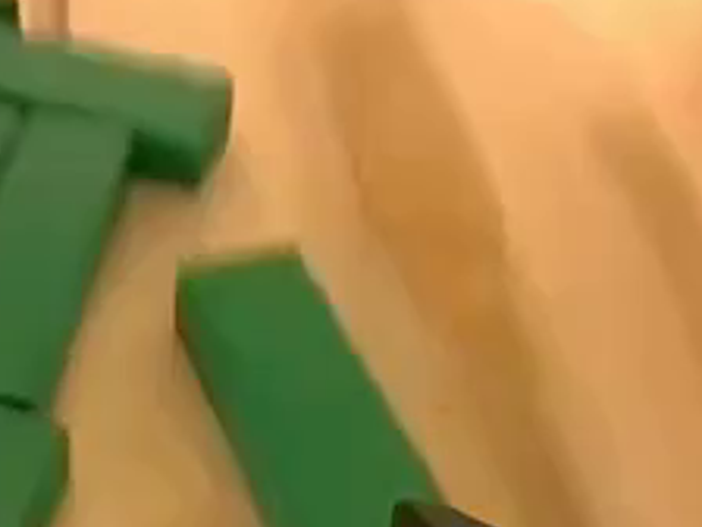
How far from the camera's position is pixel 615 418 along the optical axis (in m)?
0.199

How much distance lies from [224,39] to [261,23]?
0.012 meters

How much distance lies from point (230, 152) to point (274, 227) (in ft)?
0.085

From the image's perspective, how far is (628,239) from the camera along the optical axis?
0.234m

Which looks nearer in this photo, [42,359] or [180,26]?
[42,359]

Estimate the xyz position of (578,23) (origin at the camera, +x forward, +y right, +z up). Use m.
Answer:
(0.291, 0.056, 0.061)

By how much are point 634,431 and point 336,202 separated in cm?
7.6

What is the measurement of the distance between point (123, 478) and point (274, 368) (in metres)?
0.033

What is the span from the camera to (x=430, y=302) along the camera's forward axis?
0.212 meters

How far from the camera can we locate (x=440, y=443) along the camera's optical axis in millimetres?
187

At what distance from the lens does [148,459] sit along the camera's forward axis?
0.567 ft

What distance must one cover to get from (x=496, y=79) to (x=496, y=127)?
0.019 metres

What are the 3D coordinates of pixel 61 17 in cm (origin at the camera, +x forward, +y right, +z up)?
(26.1, -7.5, 6.4)

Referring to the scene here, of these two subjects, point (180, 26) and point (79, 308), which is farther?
point (180, 26)

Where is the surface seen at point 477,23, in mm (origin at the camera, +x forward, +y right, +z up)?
(285, 30, 61)

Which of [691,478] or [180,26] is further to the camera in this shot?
[180,26]

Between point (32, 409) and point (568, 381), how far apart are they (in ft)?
0.329

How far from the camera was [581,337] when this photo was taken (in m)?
0.211

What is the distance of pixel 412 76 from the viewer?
0.264 meters

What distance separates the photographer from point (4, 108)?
0.710ft

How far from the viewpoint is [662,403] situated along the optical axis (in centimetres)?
20.3
